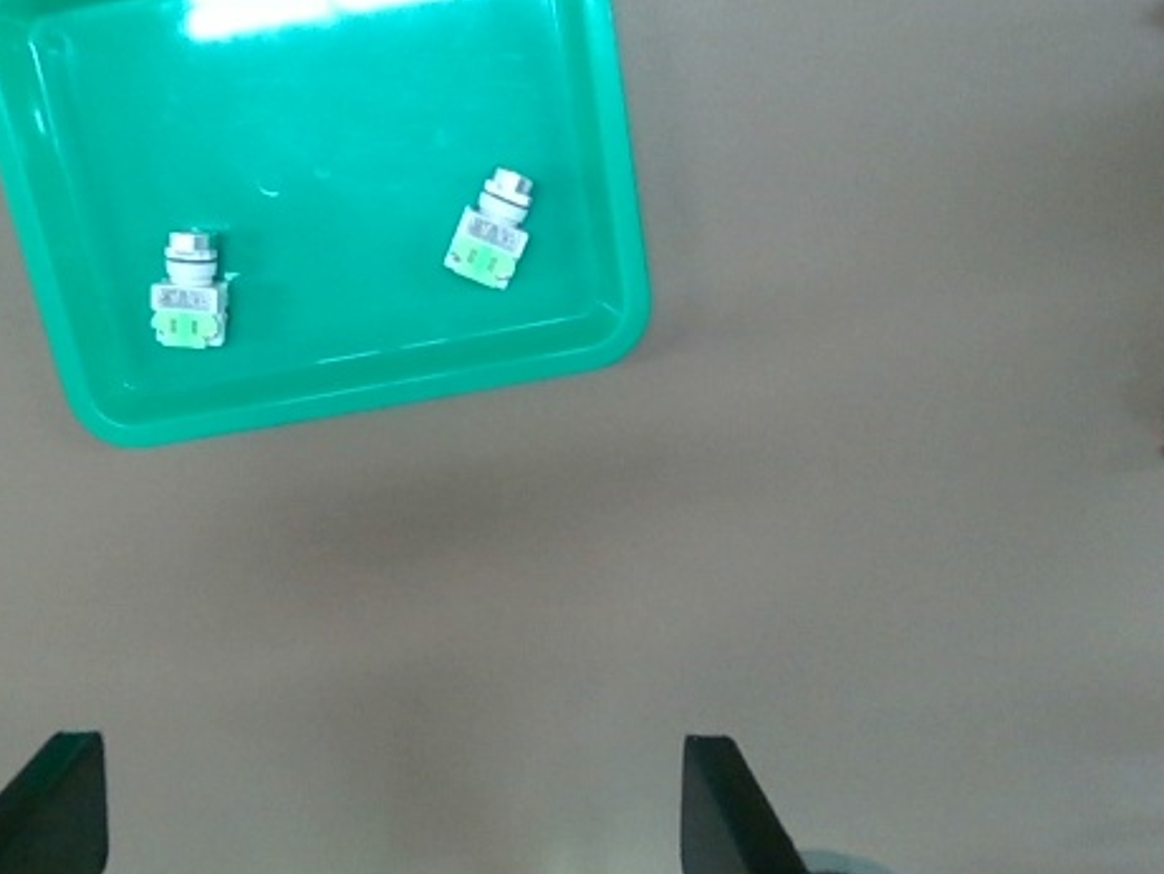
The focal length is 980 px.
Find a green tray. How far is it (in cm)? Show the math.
Pixel: (296, 79)
Opposite edges: (14, 214), (622, 102)
Size in pixels = sqrt((622 - 14)^2 + (214 - 102)^2) = 618 px
Actual size: about 32.9 cm
Depth = focal length * actual size / size in pixels = 980 * 32.9 / 618 = 52.2 cm
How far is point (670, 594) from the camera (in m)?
0.616
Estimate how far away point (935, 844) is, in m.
0.668
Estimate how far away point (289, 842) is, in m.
0.666
